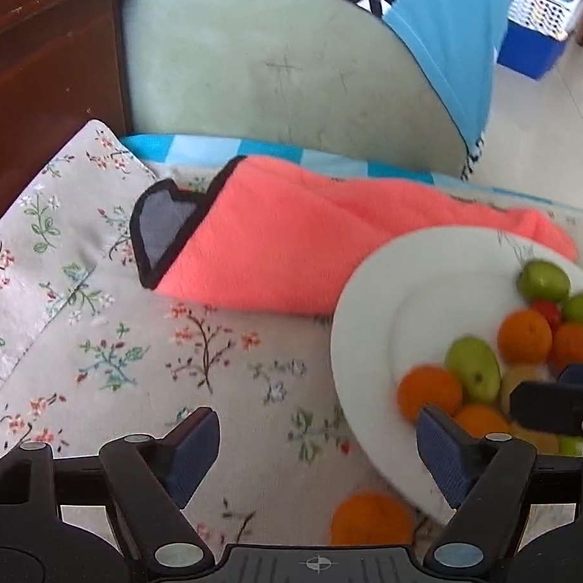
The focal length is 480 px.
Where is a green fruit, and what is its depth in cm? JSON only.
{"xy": [470, 360], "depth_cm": 22.3}
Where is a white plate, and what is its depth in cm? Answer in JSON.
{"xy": [431, 287], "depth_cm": 28.0}
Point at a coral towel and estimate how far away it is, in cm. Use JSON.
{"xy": [275, 236], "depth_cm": 27.4}
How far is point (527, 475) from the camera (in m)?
0.081
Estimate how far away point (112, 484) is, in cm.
7.8
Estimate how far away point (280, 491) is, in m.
0.203
